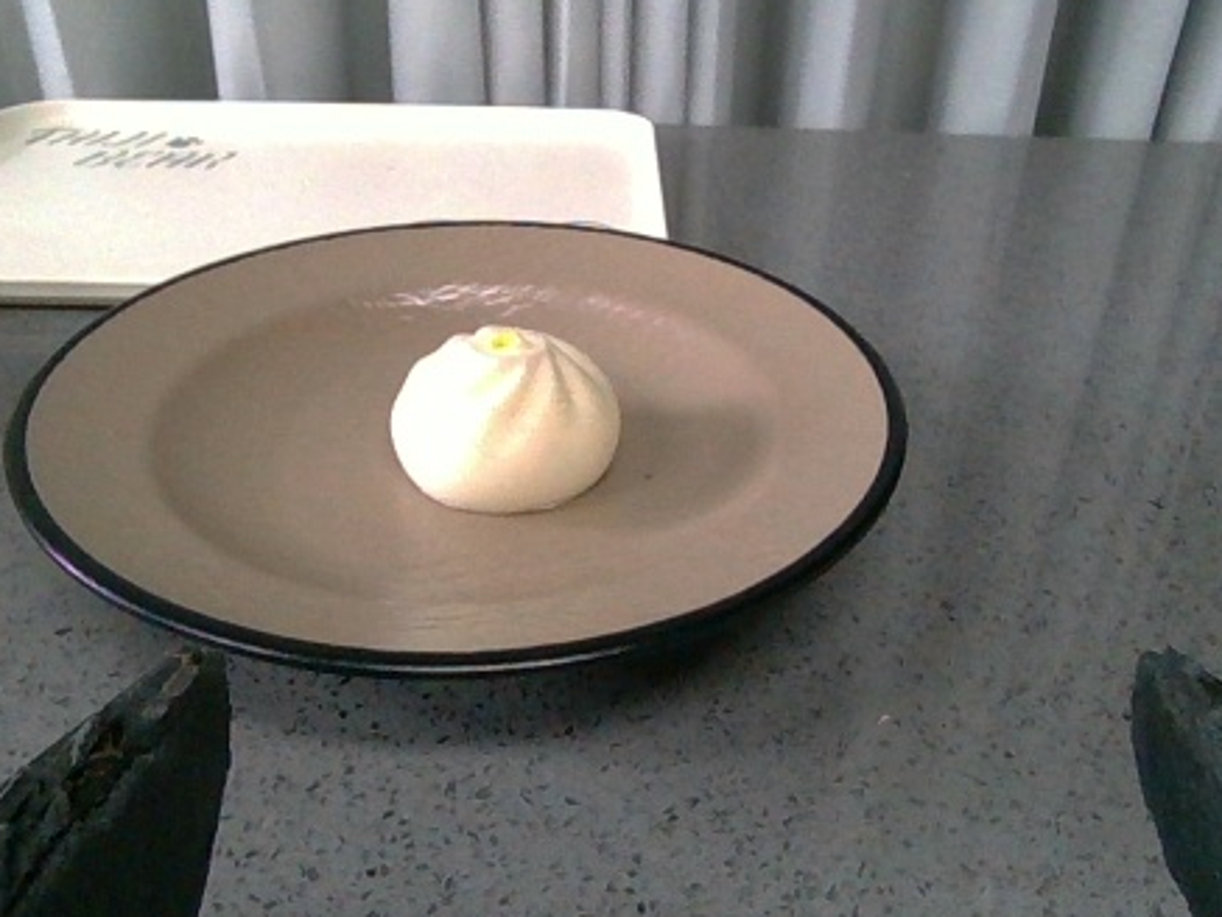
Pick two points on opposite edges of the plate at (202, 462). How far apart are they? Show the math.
Physical span ≈ 21.0 cm
Opposite edges: (6, 450), (904, 450)
Apparent span = 904 - 6 = 898 px
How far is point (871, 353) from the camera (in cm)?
30.9
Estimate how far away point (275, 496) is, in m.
0.293
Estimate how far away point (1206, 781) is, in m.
0.088
